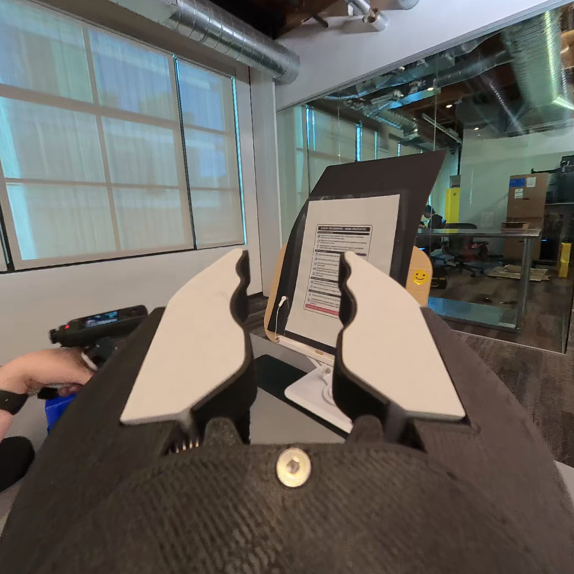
Measured from the camera, the spot at pixel (494, 396) is 7 cm away.
Of the two, the spot at pixel (182, 283) and the spot at pixel (93, 236), the one nearest the camera is the spot at pixel (93, 236).
In camera coordinates, the spot at pixel (501, 85) has a depth of 383 cm.
The Euclidean distance from the spot at pixel (182, 283) to the spot at pixel (119, 173) measures 125 cm.
The spot at pixel (119, 173) appears at a camera distance of 273 cm.
